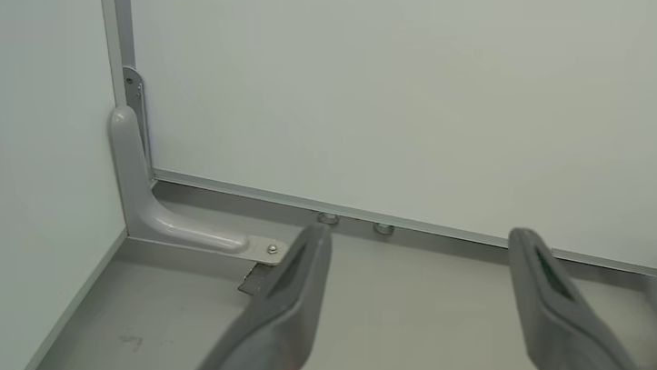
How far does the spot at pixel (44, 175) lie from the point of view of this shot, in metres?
about 0.439 metres
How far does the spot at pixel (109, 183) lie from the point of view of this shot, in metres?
about 0.568 metres
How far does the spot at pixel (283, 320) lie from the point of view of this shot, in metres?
about 0.078 metres
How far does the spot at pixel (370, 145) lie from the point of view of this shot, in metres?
about 0.673 metres
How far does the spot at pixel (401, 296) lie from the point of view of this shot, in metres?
about 0.711 metres
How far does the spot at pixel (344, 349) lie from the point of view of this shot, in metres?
about 0.620 metres
